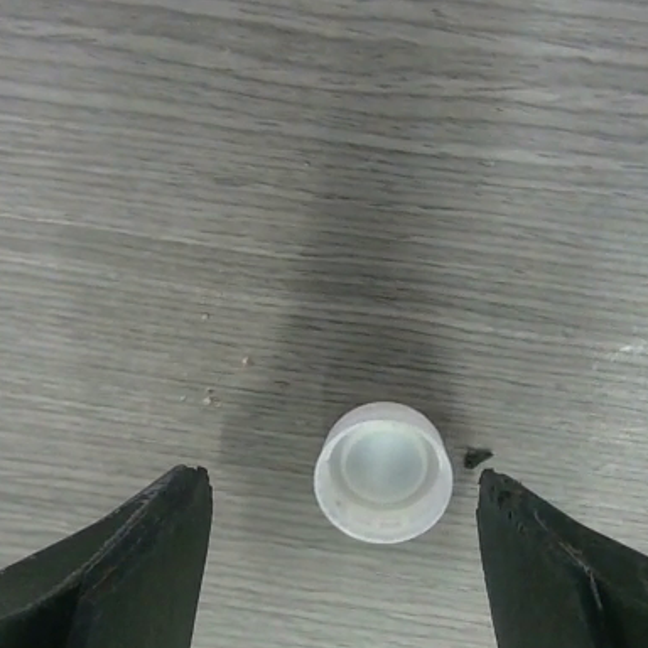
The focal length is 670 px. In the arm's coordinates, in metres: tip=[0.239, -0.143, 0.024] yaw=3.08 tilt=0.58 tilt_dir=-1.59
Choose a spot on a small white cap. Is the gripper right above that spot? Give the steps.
Small white cap: at (383, 475)
Going straight down, the gripper lands at: (344, 470)
Gap right in the image ≈ 0.009 m
Gap up in the image ≈ -0.001 m
Image right, in the arm's axes = (cos(yaw), sin(yaw)) = (cos(3.08), sin(3.08)) = (-0.998, 0.062)
Image up, in the arm's axes = (-sin(yaw), cos(yaw)) = (-0.062, -0.998)
Move = gap right * image right + gap up * image up = 0.009 * (-0.998, 0.062) + (-0.001) * (-0.062, -0.998) = (-0.009, 0.002) m
New position = tip + move = (0.239, -0.143) + (-0.009, 0.002) = (0.230, -0.141) m
Distance to move = sqrt((-0.009)^2 + 0.002^2) = 0.009 m
Lined up (within 0.02 m)? 0.009 < 0.02, so yes
